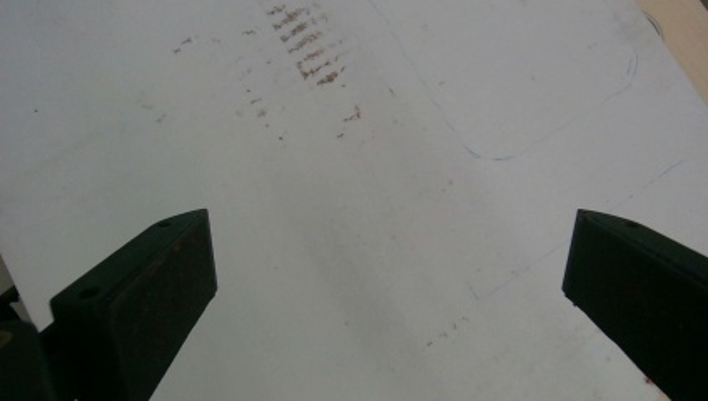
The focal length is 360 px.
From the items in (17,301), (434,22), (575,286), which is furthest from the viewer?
(434,22)

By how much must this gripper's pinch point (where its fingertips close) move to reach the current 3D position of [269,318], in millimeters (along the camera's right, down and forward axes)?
(-63, 70, 121)

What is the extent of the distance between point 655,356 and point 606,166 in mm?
254

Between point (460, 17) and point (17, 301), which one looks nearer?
point (17, 301)

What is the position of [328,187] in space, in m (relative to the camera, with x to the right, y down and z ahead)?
(-0.017, -0.008, 0.252)

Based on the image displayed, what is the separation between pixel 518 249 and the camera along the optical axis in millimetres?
259

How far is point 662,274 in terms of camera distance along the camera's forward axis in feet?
0.22

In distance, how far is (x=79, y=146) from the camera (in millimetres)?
240

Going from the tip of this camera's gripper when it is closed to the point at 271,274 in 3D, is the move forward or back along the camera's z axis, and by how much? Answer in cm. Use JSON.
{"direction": "forward", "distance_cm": 12.6}

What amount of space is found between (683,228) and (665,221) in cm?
1.5

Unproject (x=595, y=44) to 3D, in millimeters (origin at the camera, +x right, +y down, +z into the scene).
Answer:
(198, -127, 295)

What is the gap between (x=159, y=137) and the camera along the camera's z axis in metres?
0.25

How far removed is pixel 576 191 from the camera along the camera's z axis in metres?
0.27

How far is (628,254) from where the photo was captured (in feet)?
0.24

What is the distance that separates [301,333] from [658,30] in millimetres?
378

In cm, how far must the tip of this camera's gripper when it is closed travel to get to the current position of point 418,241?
14.6

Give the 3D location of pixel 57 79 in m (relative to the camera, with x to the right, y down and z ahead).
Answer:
(-0.202, -0.082, 0.245)

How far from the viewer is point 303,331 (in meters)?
0.23

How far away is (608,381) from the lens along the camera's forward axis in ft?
0.82

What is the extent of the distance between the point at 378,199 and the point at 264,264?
8.8 cm

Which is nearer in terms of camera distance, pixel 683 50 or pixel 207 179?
pixel 207 179

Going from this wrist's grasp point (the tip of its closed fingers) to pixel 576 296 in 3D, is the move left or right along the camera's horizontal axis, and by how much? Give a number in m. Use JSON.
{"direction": "right", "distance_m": 0.047}

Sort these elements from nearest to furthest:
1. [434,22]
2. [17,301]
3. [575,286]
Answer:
[575,286]
[17,301]
[434,22]

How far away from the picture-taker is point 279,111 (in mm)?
257

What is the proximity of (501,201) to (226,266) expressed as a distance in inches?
7.76

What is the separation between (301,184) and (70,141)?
15.5 cm
